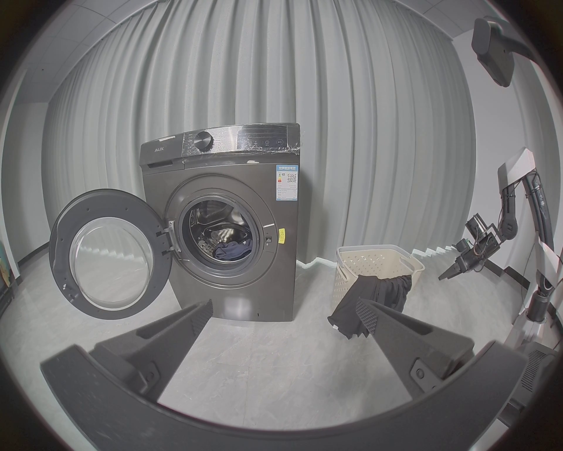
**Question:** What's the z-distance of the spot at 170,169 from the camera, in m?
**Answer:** Close to 0.438 meters.

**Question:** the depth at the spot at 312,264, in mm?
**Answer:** Looks like 1197 millimeters.

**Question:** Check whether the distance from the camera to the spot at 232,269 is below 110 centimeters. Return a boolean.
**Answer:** True

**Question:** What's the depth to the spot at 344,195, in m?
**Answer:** The camera is 1.013 meters from the spot at 344,195.

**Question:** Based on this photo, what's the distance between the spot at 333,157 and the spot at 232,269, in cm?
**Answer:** It's about 94.3 centimeters.

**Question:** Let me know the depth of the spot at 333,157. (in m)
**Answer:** I'd estimate 0.975 meters.

